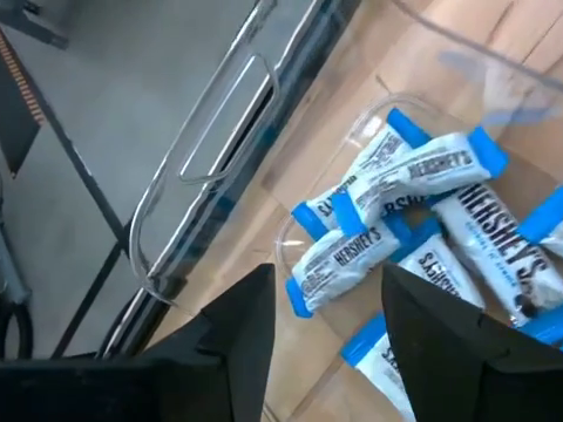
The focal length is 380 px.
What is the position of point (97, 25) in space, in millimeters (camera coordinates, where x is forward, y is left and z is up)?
(2157, 1025, 1040)

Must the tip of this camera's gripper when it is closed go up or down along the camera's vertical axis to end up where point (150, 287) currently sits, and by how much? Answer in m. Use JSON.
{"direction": "down", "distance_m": 0.041}

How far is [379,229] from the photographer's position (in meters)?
0.210

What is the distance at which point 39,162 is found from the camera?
7.631ft

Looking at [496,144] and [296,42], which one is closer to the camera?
[496,144]

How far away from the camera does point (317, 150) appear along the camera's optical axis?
0.261 meters

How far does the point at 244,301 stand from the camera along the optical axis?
7.9 centimetres

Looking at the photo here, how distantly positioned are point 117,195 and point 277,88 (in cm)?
174.7

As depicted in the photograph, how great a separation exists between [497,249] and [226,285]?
18.9 cm

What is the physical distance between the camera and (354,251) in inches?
8.50

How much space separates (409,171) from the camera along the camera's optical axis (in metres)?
0.198

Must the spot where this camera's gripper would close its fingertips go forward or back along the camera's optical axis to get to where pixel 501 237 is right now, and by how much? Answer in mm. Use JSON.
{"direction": "forward", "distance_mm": 69}

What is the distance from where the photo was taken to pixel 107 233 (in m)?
1.822

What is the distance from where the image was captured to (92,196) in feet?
6.352

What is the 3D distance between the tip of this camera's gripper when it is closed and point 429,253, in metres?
0.108

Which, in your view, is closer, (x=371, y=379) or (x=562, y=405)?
(x=562, y=405)

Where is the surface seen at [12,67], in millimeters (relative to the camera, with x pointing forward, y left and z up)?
(2751, 1908, 1019)

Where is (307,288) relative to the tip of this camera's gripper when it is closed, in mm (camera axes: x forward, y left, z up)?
(120, -2, -27)

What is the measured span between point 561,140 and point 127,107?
197.9 centimetres

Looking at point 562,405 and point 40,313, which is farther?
point 40,313

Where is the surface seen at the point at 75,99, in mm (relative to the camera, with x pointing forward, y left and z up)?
(2190, 1165, 635)

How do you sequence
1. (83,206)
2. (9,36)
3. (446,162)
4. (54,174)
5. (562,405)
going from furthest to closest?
1. (9,36)
2. (54,174)
3. (83,206)
4. (446,162)
5. (562,405)

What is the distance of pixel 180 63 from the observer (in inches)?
66.77

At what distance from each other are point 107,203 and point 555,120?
194.2 centimetres

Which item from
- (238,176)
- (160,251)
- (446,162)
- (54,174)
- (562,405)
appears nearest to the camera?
(562,405)

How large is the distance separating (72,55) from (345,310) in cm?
260.7

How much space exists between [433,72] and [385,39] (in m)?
0.042
